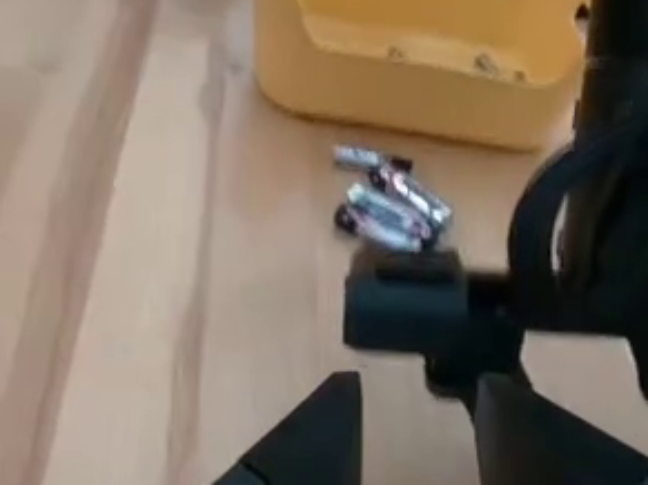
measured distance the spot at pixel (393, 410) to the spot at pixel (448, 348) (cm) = 9.1
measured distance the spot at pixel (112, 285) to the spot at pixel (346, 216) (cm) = 11.0
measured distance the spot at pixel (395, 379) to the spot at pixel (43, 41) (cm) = 28.9
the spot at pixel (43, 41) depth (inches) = 16.7
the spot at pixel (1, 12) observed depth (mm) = 438
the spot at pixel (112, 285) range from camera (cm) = 29.5
